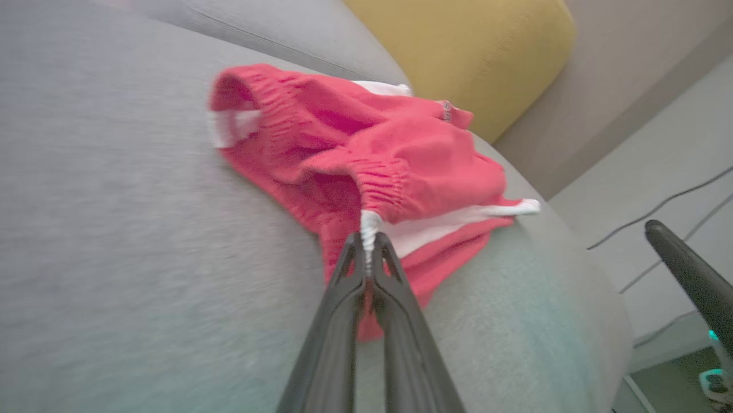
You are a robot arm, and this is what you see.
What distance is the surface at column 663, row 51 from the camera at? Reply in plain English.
The distance between the lens and the surface at column 663, row 51 is 60.4 cm.
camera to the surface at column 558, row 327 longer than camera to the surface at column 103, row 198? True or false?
true
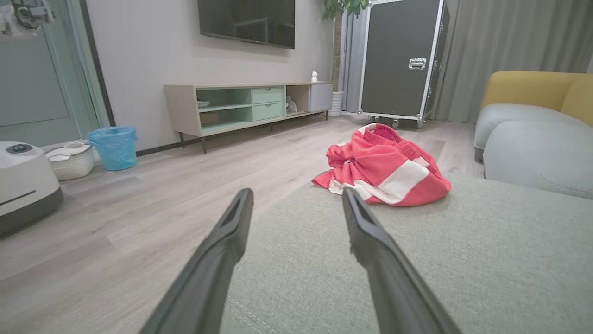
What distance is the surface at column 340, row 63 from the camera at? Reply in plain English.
The distance between the lens and the surface at column 340, row 63 is 331.4 cm.
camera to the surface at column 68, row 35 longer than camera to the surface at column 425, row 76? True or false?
false
